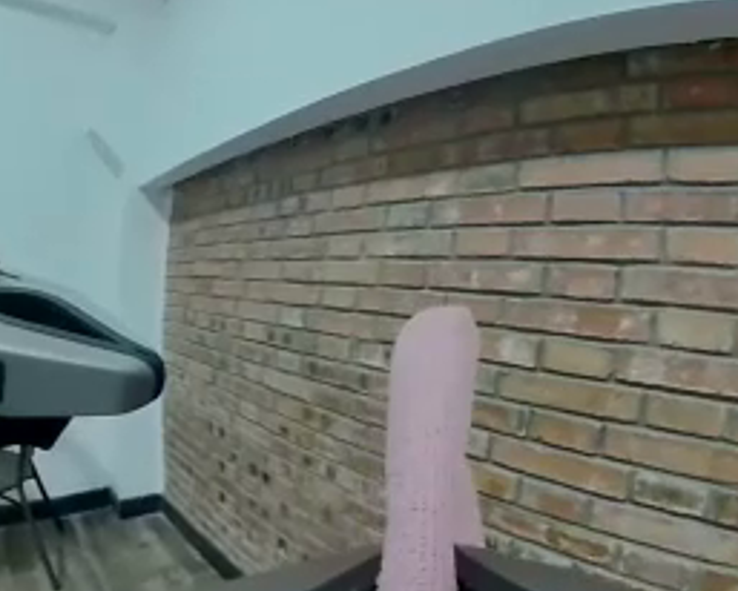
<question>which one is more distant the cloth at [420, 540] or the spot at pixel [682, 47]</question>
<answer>Seen from the camera, of the cloth at [420, 540] and the spot at pixel [682, 47] the further one is the spot at pixel [682, 47].</answer>
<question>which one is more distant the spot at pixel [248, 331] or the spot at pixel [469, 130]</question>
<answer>Seen from the camera, of the spot at pixel [248, 331] and the spot at pixel [469, 130] the further one is the spot at pixel [248, 331].</answer>
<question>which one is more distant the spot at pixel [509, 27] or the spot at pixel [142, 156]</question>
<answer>Seen from the camera, of the spot at pixel [509, 27] and the spot at pixel [142, 156] the further one is the spot at pixel [142, 156].</answer>
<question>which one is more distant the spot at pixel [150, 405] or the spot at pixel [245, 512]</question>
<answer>Seen from the camera, of the spot at pixel [150, 405] and the spot at pixel [245, 512] the further one is the spot at pixel [150, 405].</answer>
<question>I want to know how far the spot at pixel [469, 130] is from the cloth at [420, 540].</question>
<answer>distance from the spot at pixel [469, 130] to the cloth at [420, 540] is roughly 80.6 centimeters</answer>
